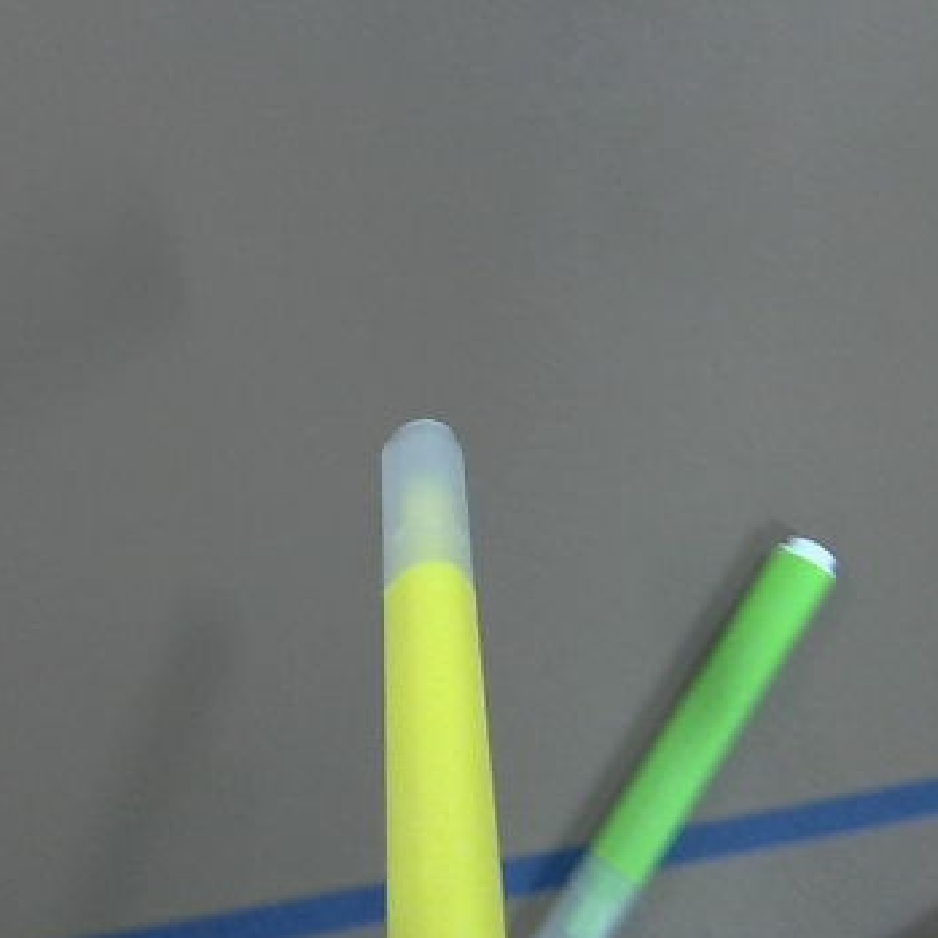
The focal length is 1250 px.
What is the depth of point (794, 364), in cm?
35.0
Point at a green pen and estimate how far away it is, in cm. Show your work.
Location: (796, 581)
Endpoints: (651, 751), (706, 786)
Apparent span = sqrt((706 - 651)^2 + (786 - 751)^2) = 65 px
Real span: about 1.7 cm
Distance from the camera = focal length * real span / apparent span = 1250 * 1.7 / 65 = 32.7 cm
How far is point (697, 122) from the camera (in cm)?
34.4
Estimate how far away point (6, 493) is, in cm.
31.1
